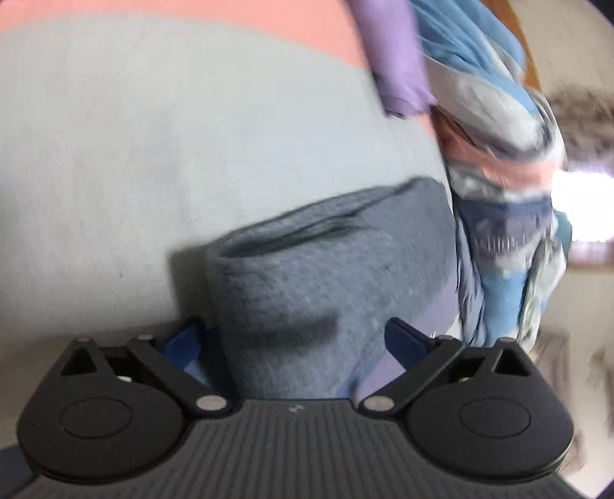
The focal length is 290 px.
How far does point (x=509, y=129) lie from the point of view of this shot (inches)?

Looks like 19.3 inches.

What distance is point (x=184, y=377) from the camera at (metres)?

Roughly 0.071 metres.

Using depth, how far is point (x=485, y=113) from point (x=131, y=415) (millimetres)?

Somewhere around 726 millimetres.

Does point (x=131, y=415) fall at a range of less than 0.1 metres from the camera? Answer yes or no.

Yes.

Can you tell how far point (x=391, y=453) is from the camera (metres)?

I'd estimate 0.043 metres.

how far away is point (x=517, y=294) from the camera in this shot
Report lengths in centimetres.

The camera is 78.9 centimetres from point (x=517, y=294).

